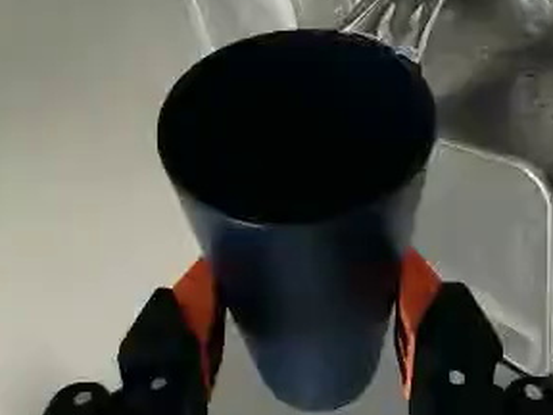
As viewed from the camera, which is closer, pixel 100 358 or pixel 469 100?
pixel 469 100

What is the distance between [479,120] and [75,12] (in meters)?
0.364

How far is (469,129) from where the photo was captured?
34.7cm

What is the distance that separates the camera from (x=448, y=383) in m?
0.123

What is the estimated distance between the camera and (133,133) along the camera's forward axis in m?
0.489

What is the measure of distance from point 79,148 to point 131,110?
2.48 inches

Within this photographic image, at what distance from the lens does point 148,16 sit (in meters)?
0.452

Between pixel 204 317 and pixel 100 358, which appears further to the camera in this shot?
pixel 100 358

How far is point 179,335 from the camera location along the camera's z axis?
137mm

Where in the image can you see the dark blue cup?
(312, 331)

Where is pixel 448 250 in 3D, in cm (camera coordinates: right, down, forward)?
(17.2, 4.4, 45.0)

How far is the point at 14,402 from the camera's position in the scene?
53.4 cm

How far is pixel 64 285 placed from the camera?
1.686 feet

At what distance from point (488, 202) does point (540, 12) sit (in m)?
0.224

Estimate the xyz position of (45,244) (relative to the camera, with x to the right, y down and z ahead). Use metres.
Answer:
(-0.234, 0.038, 0.485)

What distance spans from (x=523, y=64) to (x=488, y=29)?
0.053m

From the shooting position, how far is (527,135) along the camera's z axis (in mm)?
331
